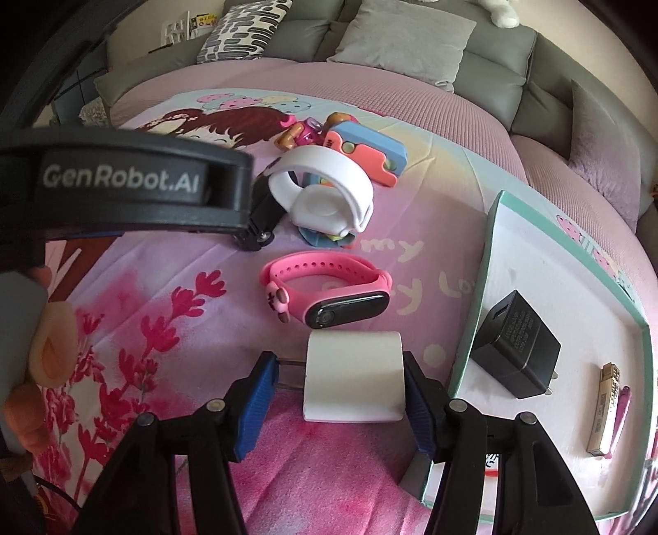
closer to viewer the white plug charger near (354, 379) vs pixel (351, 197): white plug charger near (354, 379)
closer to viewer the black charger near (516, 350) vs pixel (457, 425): pixel (457, 425)
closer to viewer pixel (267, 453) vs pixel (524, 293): pixel (267, 453)
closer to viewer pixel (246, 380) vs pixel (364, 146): pixel (246, 380)
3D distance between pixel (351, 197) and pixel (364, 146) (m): 0.092
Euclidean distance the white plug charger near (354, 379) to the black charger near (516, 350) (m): 0.085
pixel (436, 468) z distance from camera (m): 0.097
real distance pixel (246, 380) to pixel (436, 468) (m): 0.102
